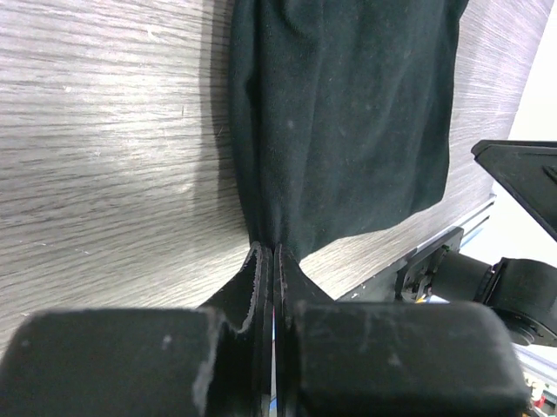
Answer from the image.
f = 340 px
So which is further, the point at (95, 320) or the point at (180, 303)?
The point at (180, 303).
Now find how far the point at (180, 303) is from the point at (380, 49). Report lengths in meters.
~0.169 meters.
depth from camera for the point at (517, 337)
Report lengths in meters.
~0.348 meters.
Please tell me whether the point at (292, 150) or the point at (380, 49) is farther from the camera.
The point at (380, 49).
